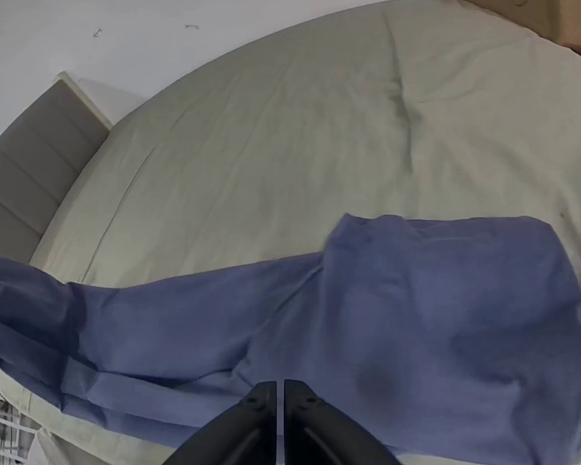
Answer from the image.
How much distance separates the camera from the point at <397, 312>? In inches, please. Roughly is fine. About 6 in from the camera.
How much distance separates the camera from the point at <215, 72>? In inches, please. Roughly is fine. About 30 in from the camera.
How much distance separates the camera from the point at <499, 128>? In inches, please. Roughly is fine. About 9 in from the camera.
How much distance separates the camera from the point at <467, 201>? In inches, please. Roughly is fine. About 8 in from the camera.
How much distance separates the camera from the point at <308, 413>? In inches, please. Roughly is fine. About 3 in from the camera.
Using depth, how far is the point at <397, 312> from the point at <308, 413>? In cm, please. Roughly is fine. They're about 9 cm apart.
